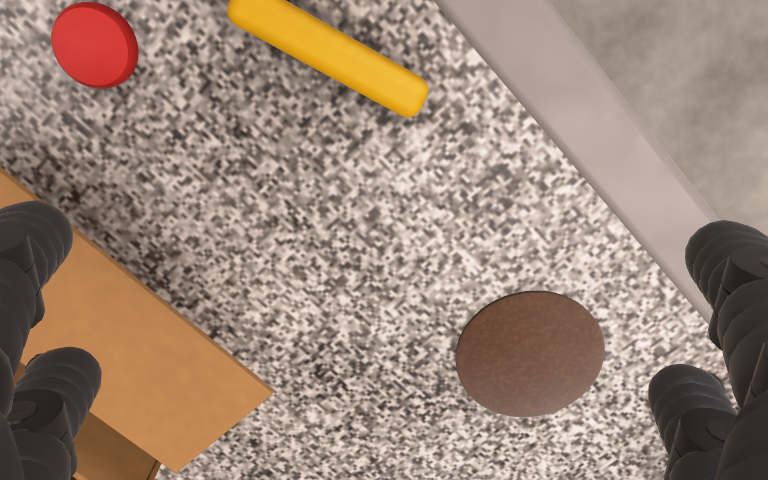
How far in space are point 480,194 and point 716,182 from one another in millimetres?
1158

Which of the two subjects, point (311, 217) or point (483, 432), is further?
point (483, 432)

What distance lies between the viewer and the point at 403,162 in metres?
0.28

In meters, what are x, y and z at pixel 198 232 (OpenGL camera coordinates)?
(-0.093, 0.004, -0.293)

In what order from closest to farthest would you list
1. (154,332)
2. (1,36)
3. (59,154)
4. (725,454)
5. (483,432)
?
1. (725,454)
2. (154,332)
3. (1,36)
4. (59,154)
5. (483,432)

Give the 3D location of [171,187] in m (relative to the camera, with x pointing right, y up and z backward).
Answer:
(-0.103, 0.025, -0.284)

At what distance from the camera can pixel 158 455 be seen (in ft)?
0.72

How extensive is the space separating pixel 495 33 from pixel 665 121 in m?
1.08

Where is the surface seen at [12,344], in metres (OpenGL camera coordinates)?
(-0.054, -0.015, -0.086)

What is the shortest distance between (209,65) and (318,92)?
0.163 feet

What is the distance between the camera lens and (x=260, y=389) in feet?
0.68

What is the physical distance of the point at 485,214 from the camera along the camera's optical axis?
28.8 cm

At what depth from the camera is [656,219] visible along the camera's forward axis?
0.29m

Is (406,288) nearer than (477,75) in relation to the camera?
No

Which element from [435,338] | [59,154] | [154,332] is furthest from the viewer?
[435,338]

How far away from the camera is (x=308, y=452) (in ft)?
1.14

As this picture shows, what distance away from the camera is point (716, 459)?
0.358 feet

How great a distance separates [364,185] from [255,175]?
0.05 m

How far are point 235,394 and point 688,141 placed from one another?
122.8 centimetres

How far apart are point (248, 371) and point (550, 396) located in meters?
0.19

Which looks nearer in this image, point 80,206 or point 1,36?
point 1,36

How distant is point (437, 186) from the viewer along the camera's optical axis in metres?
0.28

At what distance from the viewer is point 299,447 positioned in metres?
0.35
